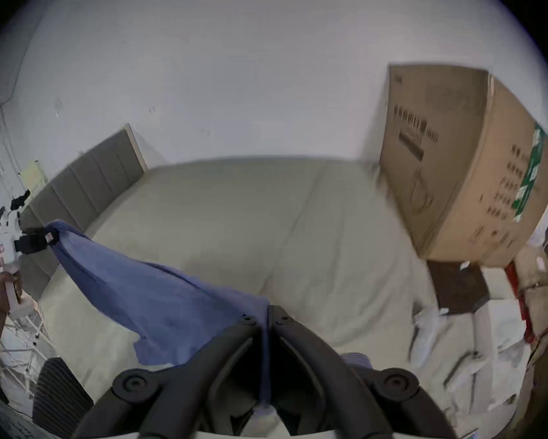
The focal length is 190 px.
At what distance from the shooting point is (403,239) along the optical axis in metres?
0.467

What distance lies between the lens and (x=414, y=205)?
1.556 ft

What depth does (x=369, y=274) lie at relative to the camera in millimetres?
398

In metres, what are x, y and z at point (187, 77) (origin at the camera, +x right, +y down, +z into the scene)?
(-0.427, -0.740, 0.702)

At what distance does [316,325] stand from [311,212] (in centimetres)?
34.5

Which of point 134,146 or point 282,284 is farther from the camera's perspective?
point 134,146

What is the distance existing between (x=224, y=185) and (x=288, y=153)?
381 millimetres

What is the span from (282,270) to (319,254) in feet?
0.342

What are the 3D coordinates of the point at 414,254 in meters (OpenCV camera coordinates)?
(0.402, 0.090, 0.423)

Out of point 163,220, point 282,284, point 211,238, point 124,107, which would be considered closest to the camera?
point 282,284

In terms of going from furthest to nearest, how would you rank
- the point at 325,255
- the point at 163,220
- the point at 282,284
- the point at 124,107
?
the point at 124,107
the point at 163,220
the point at 325,255
the point at 282,284

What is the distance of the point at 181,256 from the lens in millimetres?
490

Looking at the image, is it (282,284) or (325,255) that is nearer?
(282,284)

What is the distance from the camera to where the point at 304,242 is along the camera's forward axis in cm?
49.3

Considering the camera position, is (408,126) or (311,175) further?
(311,175)

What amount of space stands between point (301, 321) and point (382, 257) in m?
0.271

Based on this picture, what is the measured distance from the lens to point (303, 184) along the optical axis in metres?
0.715

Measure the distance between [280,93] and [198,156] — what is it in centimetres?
59.5

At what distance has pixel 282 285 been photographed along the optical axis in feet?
1.320

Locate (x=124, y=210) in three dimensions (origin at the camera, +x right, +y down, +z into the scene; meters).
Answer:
(-0.773, -0.064, 0.756)

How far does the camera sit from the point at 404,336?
0.274 meters

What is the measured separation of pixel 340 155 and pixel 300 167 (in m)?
0.235

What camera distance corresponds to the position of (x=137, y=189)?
0.920 meters
